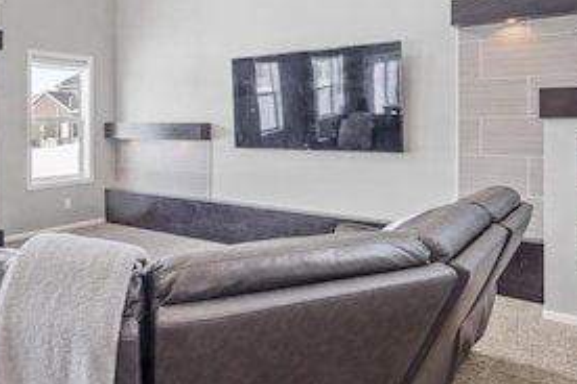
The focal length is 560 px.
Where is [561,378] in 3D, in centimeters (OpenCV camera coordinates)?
(117, 82, 319)

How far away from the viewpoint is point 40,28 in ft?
17.8

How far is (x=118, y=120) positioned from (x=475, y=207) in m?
4.92

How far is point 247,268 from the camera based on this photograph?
1.46 m

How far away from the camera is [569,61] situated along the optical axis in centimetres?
422

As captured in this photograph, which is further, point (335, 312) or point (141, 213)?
point (141, 213)

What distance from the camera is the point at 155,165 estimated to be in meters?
6.17

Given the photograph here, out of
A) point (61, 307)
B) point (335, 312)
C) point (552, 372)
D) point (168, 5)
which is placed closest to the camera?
point (61, 307)

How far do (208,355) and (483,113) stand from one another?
11.9 feet

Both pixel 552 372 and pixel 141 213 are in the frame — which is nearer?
pixel 552 372

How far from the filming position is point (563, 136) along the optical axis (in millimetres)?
3878

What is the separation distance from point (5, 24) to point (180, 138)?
85.6 inches

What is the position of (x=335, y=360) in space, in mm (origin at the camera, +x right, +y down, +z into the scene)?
(93, 423, 1630)

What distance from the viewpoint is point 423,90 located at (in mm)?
4726

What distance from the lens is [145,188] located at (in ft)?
20.4

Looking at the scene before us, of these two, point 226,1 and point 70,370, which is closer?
point 70,370

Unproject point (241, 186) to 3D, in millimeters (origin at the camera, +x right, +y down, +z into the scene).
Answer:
(-507, -66, 5687)

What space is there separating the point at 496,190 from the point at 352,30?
7.64ft

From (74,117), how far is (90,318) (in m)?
5.34

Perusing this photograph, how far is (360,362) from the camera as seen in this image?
67.2 inches

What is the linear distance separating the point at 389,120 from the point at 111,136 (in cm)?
318

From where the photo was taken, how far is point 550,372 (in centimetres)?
325

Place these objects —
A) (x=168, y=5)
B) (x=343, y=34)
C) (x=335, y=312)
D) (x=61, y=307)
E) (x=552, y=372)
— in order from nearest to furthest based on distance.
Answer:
(x=61, y=307)
(x=335, y=312)
(x=552, y=372)
(x=343, y=34)
(x=168, y=5)
